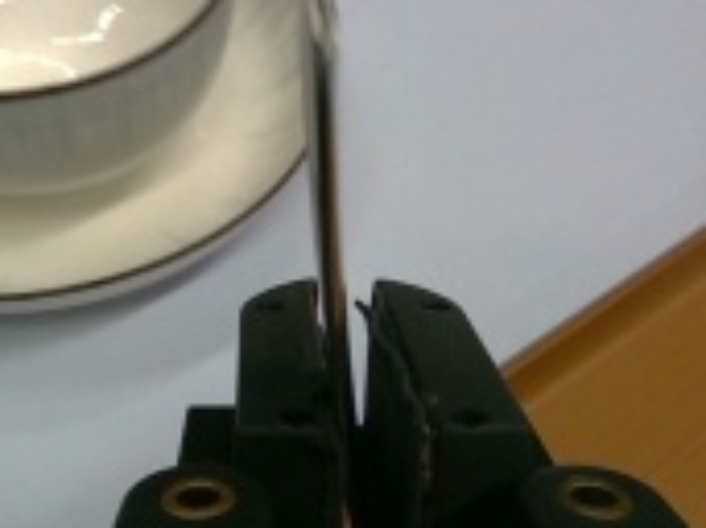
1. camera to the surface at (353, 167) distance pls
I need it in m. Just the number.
0.288
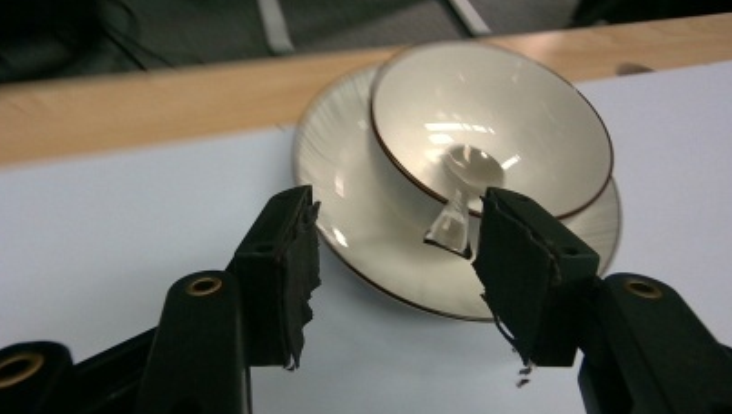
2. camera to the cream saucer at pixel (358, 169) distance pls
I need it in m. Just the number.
0.229
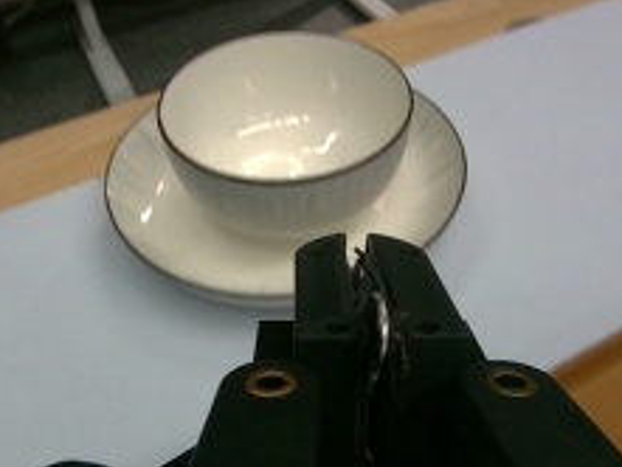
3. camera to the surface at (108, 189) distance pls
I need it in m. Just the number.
0.301
